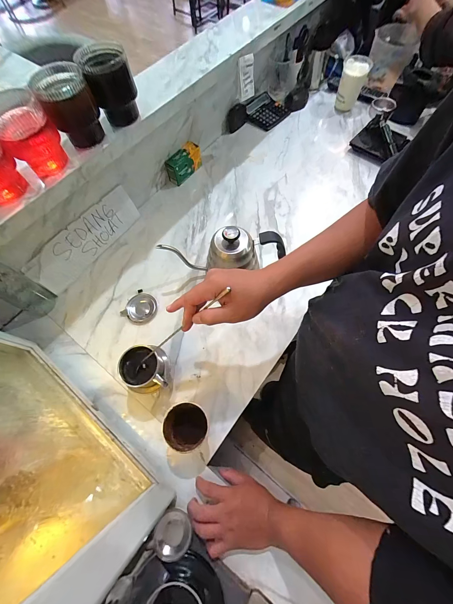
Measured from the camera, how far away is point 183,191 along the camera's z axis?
776 millimetres

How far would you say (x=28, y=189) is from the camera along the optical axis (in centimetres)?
42.4

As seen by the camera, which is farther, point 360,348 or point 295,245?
point 295,245

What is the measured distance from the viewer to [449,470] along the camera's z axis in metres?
0.169

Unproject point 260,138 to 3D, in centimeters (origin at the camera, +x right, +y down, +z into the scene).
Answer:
(11.6, -55.1, 83.9)

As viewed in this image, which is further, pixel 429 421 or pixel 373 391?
pixel 373 391

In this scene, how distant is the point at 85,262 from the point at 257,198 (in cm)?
50.3

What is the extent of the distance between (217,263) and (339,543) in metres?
0.466

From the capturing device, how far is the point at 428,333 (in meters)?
0.190

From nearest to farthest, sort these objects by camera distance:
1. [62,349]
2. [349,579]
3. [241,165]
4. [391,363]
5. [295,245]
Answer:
[391,363]
[349,579]
[62,349]
[295,245]
[241,165]

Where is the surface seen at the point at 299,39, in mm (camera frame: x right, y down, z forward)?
(243, -868, 823)

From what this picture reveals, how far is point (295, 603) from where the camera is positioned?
0.392 m

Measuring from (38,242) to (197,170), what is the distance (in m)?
0.484

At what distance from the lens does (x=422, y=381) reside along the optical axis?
18.3 cm

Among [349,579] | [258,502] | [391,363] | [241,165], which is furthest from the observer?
[241,165]

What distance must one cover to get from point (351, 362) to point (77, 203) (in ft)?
2.153

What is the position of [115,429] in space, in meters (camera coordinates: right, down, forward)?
(-0.220, 0.255, 0.495)

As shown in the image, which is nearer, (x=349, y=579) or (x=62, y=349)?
(x=349, y=579)

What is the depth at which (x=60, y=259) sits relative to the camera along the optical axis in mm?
605

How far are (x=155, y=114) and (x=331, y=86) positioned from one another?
0.785 meters

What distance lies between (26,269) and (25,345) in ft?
0.565

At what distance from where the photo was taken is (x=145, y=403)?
520 millimetres

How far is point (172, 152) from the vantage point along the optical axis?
2.399ft
